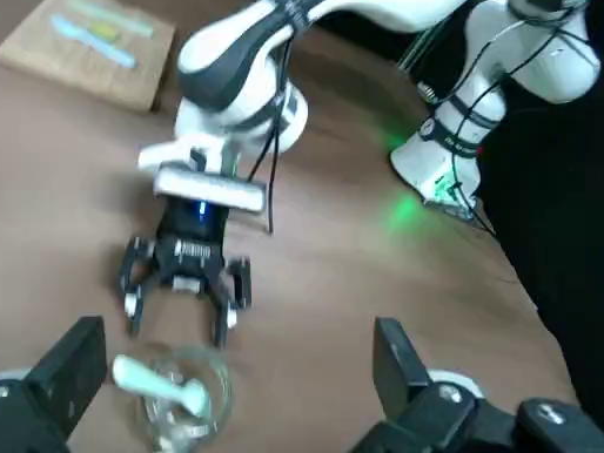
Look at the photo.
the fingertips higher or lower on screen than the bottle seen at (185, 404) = higher
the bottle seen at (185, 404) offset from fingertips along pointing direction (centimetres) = 22.5
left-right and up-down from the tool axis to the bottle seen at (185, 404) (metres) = left by 0.069, down by 0.181
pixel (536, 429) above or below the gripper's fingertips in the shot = below
